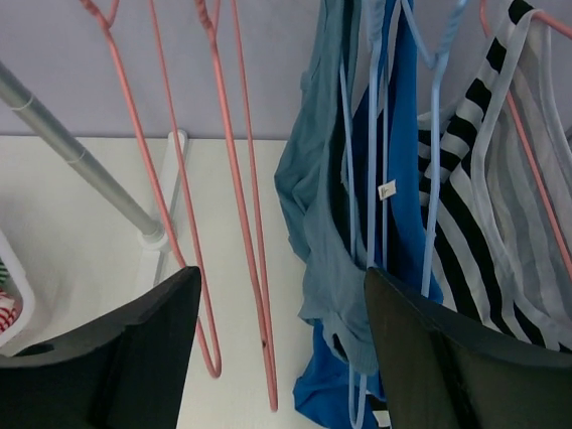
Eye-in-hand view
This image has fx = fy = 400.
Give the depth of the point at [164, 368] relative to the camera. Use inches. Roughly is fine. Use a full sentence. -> The distance between the lens and the point at [164, 368] is 4 in.
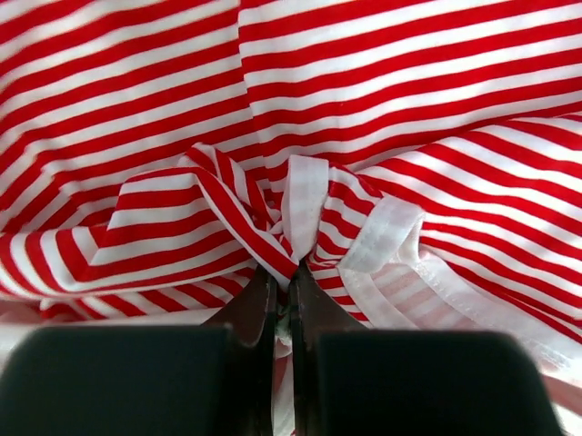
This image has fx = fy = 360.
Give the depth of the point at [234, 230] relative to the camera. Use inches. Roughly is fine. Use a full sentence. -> The distance between the lens and the point at [234, 230] is 5 in.
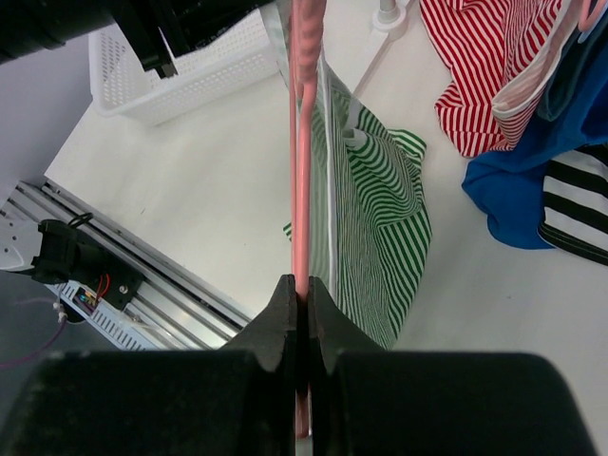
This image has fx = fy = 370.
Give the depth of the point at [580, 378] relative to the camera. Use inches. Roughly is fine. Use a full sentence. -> The distance between the lens and the point at [580, 378] is 17 in.
